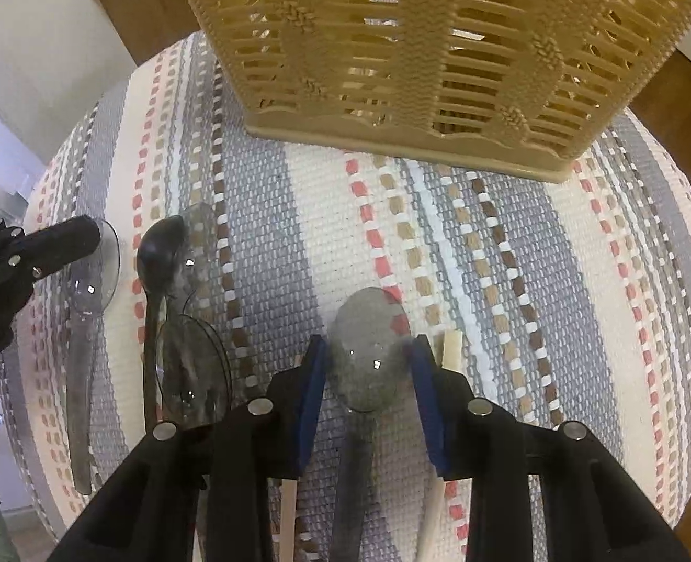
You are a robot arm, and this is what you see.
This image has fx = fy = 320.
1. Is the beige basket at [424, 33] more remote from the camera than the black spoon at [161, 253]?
no
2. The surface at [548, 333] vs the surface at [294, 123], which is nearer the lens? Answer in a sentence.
The closer one is the surface at [548, 333].
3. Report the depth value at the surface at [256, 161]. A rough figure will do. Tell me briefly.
Roughly 16 centimetres from the viewpoint.
